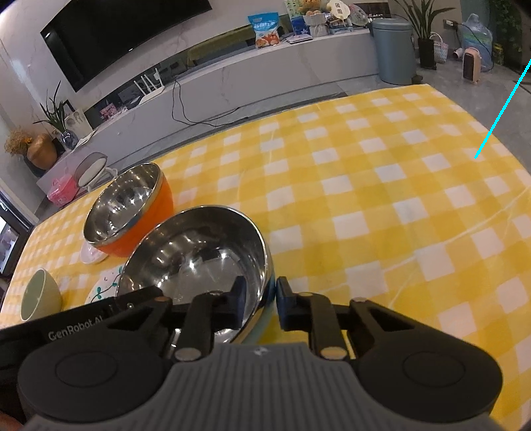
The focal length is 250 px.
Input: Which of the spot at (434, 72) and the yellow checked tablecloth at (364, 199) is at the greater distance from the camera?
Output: the spot at (434, 72)
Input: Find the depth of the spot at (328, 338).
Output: 6.2cm
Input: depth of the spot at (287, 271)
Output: 20.9cm
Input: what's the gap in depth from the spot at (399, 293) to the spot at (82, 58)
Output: 90.9cm
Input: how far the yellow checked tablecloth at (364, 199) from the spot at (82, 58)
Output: 195.1cm
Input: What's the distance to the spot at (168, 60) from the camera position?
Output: 132.7cm
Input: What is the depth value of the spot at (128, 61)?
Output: 126.2cm
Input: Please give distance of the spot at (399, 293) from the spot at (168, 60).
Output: 180.2cm
